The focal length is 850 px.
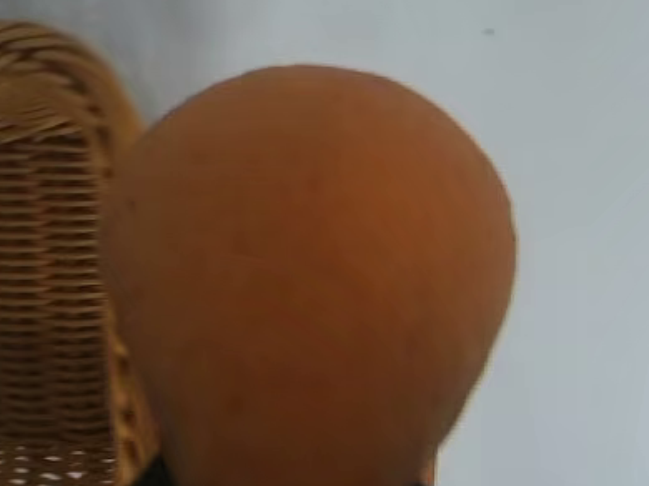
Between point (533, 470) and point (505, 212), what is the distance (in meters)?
0.09

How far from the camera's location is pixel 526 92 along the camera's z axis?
0.933 ft

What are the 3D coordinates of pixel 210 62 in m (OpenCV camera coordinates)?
(-0.040, -0.064, 0.298)

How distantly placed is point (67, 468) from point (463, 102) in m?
0.19

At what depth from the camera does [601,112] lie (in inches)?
11.09

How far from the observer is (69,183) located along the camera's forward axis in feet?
1.01

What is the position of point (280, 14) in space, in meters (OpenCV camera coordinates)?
(-0.015, -0.079, 0.293)

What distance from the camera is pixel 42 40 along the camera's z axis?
224 mm

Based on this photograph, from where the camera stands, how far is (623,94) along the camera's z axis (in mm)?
280

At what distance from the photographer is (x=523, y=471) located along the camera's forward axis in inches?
11.89

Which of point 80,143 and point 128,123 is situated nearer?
point 128,123

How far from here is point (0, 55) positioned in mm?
226

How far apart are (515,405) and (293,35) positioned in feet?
0.49

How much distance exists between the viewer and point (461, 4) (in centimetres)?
28.4

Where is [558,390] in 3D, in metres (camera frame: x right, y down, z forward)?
(0.079, 0.050, 0.296)

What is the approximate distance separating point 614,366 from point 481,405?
0.149ft

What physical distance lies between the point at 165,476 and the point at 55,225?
241 millimetres

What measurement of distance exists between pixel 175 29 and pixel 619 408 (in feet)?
0.66

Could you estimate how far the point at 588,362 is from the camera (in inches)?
11.55

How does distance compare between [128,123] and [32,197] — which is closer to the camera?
[128,123]
